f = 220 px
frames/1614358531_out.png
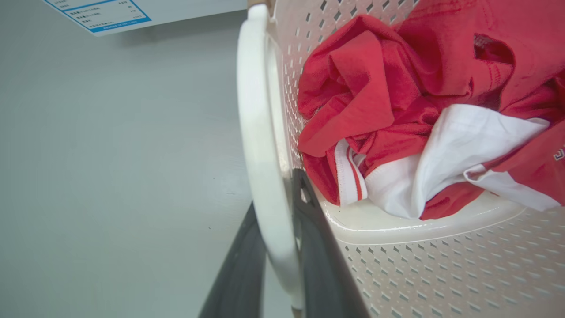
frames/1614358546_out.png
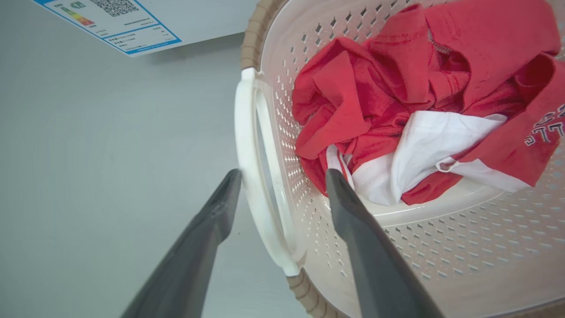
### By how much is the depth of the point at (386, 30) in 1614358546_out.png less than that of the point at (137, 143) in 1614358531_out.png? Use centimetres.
8.5 cm.

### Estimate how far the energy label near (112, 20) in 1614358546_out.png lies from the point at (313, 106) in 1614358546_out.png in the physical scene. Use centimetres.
20.3 cm.

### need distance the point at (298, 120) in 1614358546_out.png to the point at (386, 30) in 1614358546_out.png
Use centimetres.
10.7 cm.

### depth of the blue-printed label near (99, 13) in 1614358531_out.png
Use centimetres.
19.4 cm.

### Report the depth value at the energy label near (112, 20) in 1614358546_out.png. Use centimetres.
18.7 cm.

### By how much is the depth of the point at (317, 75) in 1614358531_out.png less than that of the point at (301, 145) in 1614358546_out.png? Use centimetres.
4.2 cm.

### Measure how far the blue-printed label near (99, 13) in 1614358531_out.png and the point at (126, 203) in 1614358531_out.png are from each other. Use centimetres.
19.6 cm.

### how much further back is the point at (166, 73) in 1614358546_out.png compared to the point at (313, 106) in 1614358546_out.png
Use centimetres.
6.9 cm.

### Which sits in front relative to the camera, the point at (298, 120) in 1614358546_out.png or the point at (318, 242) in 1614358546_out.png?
The point at (318, 242) in 1614358546_out.png.

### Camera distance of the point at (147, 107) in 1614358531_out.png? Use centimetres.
24.3 cm.

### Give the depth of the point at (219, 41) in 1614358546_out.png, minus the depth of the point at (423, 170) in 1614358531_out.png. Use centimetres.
12.8 cm.

